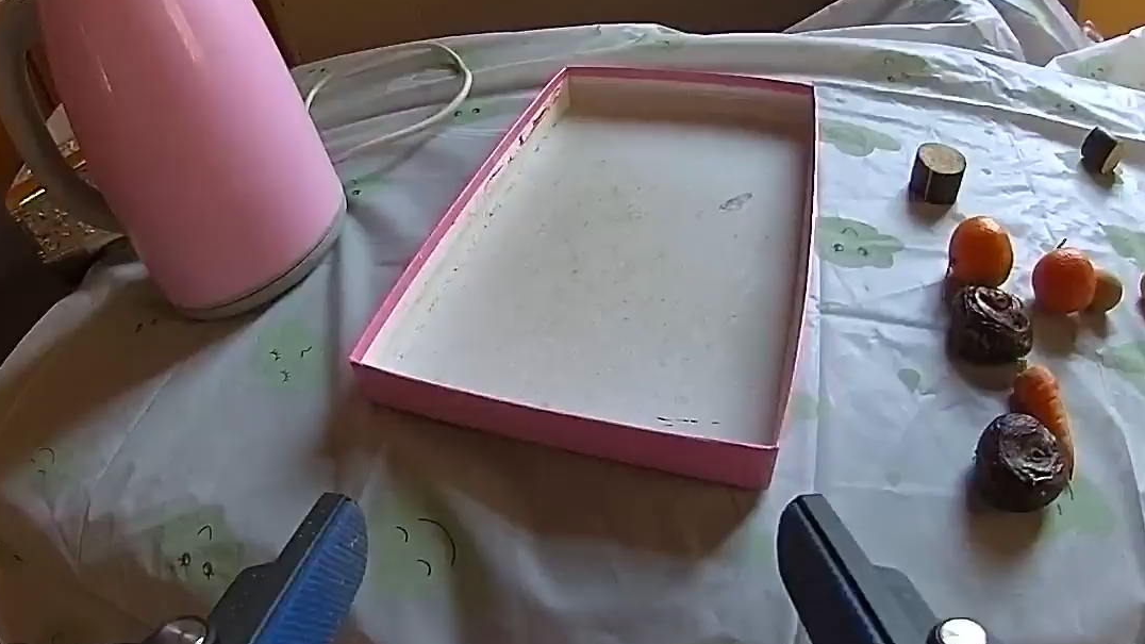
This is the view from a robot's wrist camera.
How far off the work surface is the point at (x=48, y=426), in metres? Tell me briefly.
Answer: The point at (x=48, y=426) is 0.000 m above the work surface.
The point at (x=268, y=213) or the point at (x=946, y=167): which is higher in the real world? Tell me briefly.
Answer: Of the point at (x=268, y=213) and the point at (x=946, y=167), the point at (x=268, y=213) is higher.
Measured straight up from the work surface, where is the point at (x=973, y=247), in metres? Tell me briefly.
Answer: The point at (x=973, y=247) is 0.025 m above the work surface.
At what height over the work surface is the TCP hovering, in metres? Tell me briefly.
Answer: To bring its tips level with the work surface, the hand must descend 0.117 m.
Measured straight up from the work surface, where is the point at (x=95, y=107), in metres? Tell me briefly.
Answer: Measured up from the work surface, the point at (x=95, y=107) is at 0.153 m.
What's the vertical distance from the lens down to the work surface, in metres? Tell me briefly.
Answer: The lens's height over the work surface is 0.234 m.
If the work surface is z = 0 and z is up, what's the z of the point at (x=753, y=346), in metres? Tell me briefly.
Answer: Measured up from the work surface, the point at (x=753, y=346) is at 0.000 m.
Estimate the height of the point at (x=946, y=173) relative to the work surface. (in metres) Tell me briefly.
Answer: Relative to the work surface, the height of the point at (x=946, y=173) is 0.018 m.
